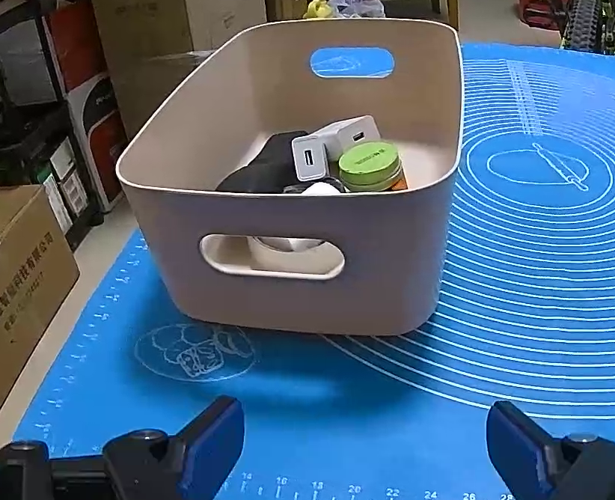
How far does the camera sit from the spot at pixel x=600, y=334? Give it in millimeters. -> 326 millimeters
Is the distance from the camera to the spot at pixel x=96, y=433 smaller than the distance from the camera to the spot at pixel x=151, y=444? True or false? -> False
From the camera, how far is the spot at pixel x=410, y=444? Give it in millimeters. -> 288 millimeters
From the camera's point of view, is the spot at pixel x=449, y=393 more than 100 millimeters away? True or false? -> True
